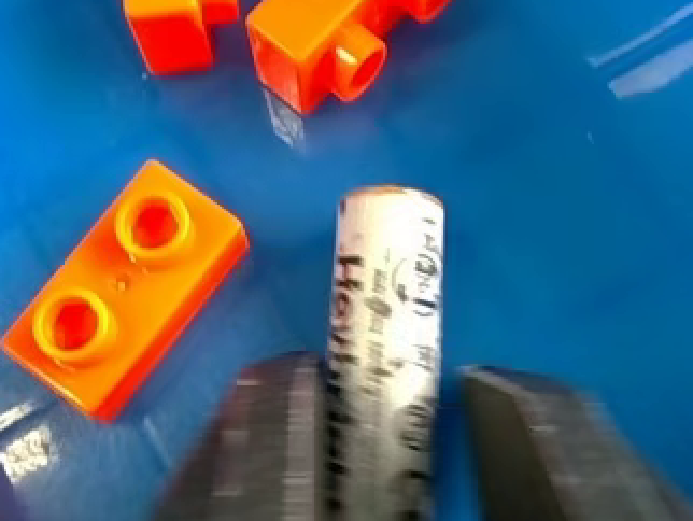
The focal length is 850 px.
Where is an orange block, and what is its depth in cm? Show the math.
Pixel: (121, 298)
Edge pixels: (51, 386), (203, 196)
Size in pixels = √((203 - 51)² + (386 - 196)²) = 243 px
Physical size ≈ 3.0 cm
Depth = focal length · physical size / size in pixels = 850 · 3.0 / 243 = 10.5 cm
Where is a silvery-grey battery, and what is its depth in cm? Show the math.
Pixel: (390, 229)
Edge pixels: (329, 381), (438, 384)
Size in pixels = √((438 - 329)² + (384 - 381)²) = 109 px
Physical size ≈ 1.3 cm
Depth = focal length · physical size / size in pixels = 850 · 1.3 / 109 = 10.1 cm
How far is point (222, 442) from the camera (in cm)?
8.3
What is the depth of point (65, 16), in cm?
12.4
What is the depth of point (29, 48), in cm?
12.3
